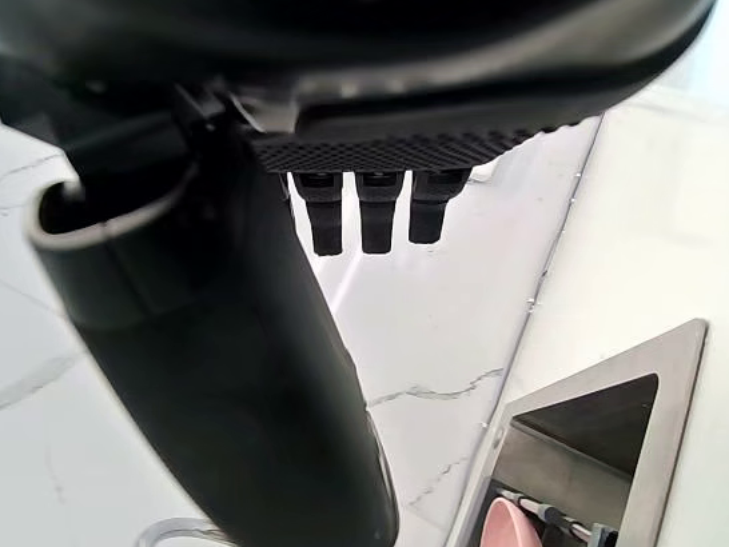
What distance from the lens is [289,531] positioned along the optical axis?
0.075 meters

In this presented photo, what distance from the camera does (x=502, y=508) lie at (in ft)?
1.232

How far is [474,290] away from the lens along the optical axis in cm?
70.1

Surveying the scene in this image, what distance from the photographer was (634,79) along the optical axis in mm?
57

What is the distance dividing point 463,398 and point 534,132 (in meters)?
0.622

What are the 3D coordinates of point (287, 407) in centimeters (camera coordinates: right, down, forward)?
(-1.3, 2.2, 6.6)

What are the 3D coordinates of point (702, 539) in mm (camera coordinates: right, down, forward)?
(105, 83, 126)

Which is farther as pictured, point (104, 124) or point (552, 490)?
point (552, 490)

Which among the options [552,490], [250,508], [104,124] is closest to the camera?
[104,124]

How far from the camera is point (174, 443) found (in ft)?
0.209

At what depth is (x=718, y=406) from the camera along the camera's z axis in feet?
0.479

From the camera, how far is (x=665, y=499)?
0.151 m

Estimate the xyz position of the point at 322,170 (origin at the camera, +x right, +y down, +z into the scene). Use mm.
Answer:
(-9, -22, 86)

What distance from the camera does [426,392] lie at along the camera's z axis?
0.644 metres

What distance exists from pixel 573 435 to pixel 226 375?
0.446 m

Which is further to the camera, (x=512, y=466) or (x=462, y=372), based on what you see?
(x=462, y=372)

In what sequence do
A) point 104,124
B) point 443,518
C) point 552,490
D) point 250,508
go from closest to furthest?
1. point 104,124
2. point 250,508
3. point 552,490
4. point 443,518

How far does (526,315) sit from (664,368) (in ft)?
1.655

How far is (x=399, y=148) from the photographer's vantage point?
73 mm

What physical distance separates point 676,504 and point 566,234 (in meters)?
0.536

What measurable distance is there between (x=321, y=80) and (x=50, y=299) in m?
0.840

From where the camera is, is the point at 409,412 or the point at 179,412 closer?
the point at 179,412
